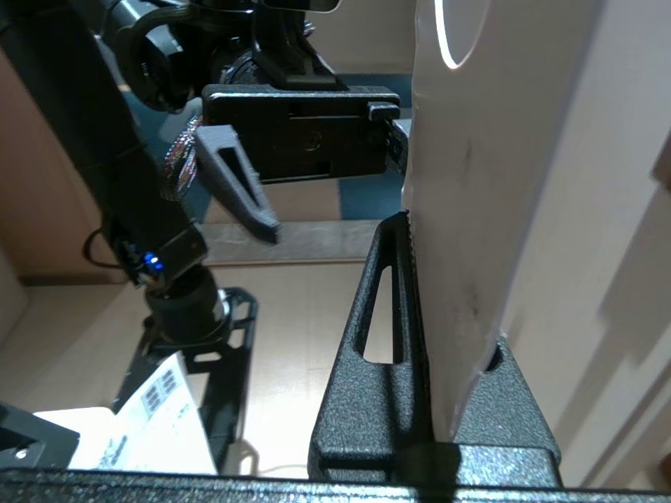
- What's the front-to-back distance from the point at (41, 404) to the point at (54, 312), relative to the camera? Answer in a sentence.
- Compared with the point at (41, 404), the point at (54, 312) is farther from the lens by 27.2 centimeters.
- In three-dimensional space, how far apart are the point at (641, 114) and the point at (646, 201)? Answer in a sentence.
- The actual distance between the point at (641, 114) and the point at (646, 201) is close to 7.4 centimeters.
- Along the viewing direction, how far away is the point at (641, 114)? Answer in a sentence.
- Along the camera's viewing axis, the point at (641, 114) is 36.2 centimeters out.
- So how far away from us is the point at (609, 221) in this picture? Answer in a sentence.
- The point at (609, 221) lies at roughly 41.7 centimeters from the camera.
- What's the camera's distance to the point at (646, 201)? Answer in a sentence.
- The camera sees the point at (646, 201) at a depth of 36.6 centimeters.
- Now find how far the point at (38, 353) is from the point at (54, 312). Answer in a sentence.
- The point at (54, 312) and the point at (38, 353) are 16.2 centimeters apart.
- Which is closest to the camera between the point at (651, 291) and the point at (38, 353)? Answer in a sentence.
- Weighing the point at (651, 291) against the point at (38, 353) for camera distance, the nearer is the point at (651, 291).
